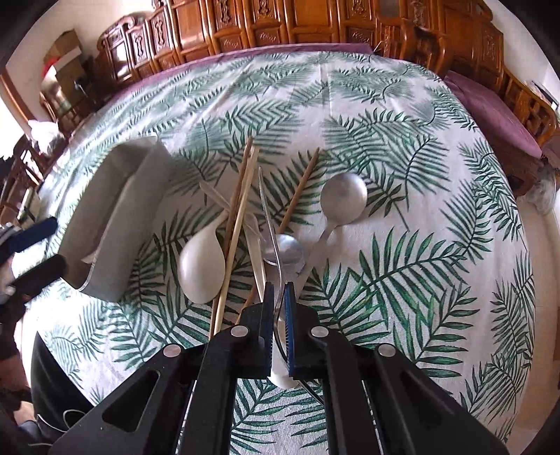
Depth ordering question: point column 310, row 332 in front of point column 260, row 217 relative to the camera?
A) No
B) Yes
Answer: B
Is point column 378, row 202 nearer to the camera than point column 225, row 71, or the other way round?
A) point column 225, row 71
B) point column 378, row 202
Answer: B
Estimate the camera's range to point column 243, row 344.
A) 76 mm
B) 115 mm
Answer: A
